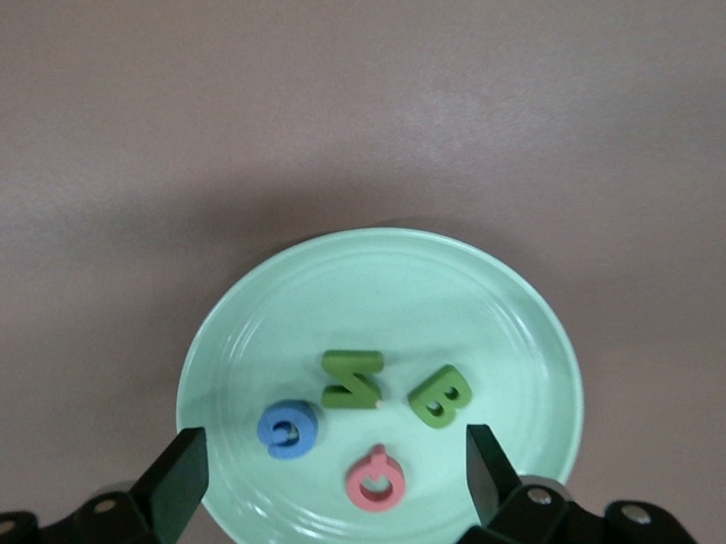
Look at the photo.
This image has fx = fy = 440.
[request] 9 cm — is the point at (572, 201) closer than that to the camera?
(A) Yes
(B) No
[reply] (B) No
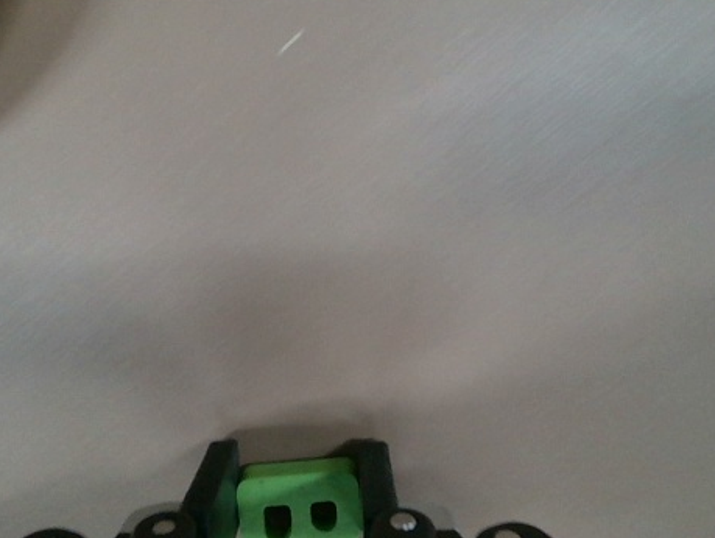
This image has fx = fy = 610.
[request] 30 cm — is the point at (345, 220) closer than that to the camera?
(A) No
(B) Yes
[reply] (B) Yes
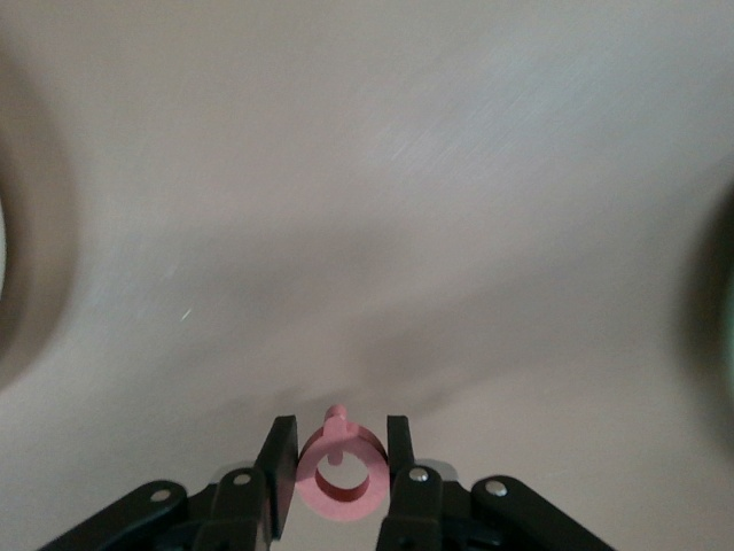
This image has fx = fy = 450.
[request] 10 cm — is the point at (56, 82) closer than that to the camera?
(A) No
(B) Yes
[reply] (A) No
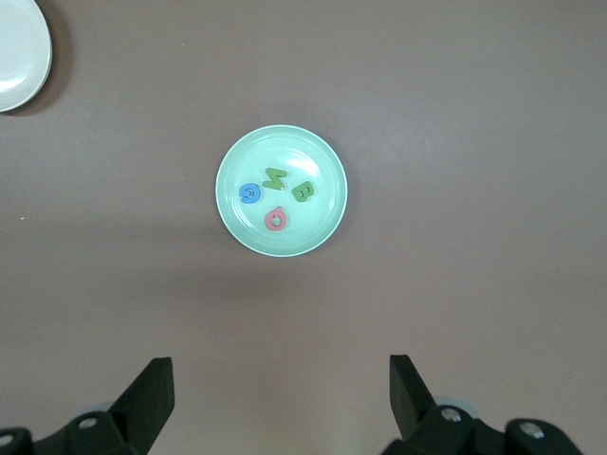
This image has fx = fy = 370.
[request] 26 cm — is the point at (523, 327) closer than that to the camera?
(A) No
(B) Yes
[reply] (A) No
